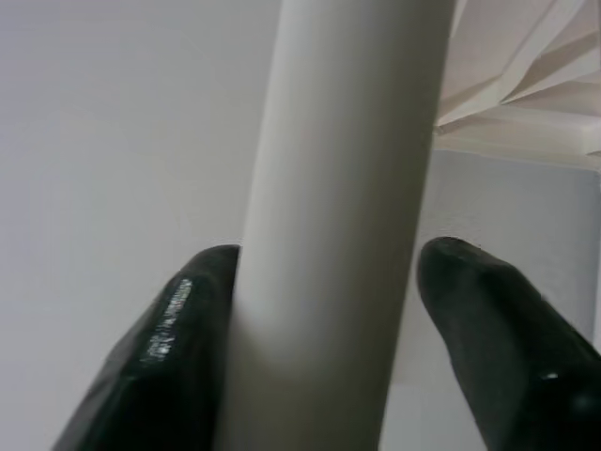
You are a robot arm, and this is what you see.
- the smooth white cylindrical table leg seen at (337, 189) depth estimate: 6.2 cm
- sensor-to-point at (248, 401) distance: 6.5 cm
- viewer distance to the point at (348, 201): 6.2 cm
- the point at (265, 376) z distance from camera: 6.4 cm
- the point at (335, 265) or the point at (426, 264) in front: the point at (335, 265)
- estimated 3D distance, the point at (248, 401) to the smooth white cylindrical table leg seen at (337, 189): 3.9 cm
